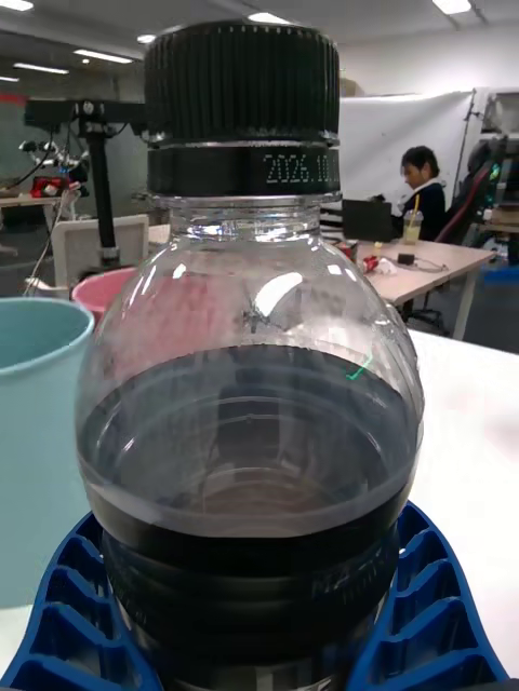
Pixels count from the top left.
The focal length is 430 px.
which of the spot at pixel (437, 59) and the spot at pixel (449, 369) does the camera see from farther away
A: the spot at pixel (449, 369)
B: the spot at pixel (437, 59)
B
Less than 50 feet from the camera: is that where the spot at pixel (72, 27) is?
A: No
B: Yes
B
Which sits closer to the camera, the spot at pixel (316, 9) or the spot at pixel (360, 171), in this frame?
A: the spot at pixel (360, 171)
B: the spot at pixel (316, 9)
B
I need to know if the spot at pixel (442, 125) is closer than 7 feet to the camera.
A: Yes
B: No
B
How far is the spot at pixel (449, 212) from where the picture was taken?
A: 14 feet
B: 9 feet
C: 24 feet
B
